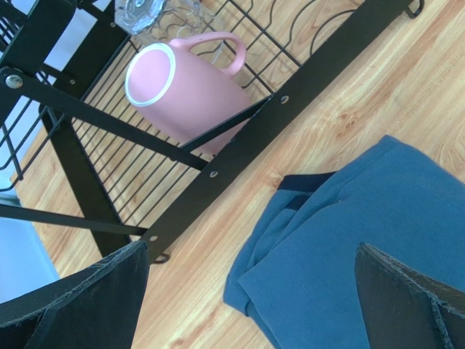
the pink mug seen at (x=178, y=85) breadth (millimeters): 100
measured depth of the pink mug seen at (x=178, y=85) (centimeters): 30.7
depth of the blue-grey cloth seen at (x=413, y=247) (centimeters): 27.5
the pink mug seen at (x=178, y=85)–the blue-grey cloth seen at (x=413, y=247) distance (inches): 8.9
